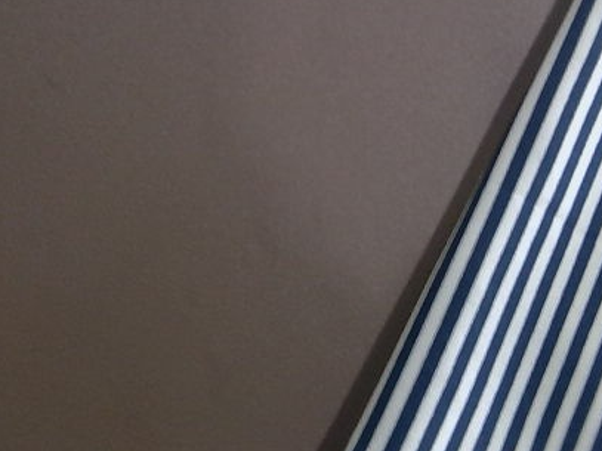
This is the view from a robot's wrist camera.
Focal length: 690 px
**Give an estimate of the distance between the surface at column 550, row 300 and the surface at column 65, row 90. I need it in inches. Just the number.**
4.8

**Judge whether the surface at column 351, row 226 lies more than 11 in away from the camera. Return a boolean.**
False

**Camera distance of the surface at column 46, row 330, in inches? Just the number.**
6.1

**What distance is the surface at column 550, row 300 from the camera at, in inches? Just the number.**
6.4

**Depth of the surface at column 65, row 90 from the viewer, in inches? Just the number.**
6.2

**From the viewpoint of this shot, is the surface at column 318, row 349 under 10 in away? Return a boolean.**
True

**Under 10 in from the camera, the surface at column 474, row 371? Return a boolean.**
True

